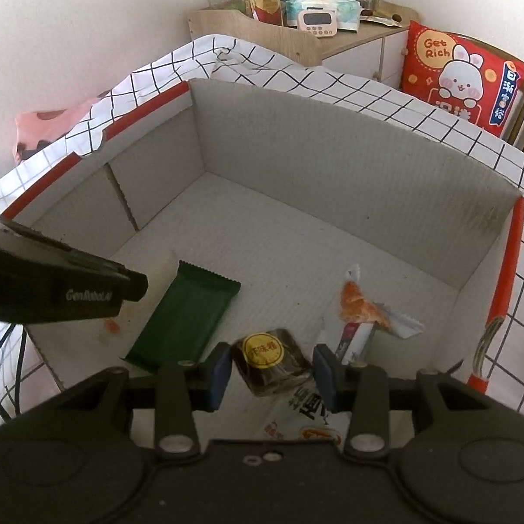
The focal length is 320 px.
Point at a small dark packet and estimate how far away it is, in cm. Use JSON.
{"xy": [271, 364], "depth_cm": 13.0}
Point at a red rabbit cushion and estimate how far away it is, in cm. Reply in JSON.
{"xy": [448, 71], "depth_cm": 64.1}
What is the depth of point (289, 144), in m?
0.232
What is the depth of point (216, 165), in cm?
29.8
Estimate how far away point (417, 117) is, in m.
0.368
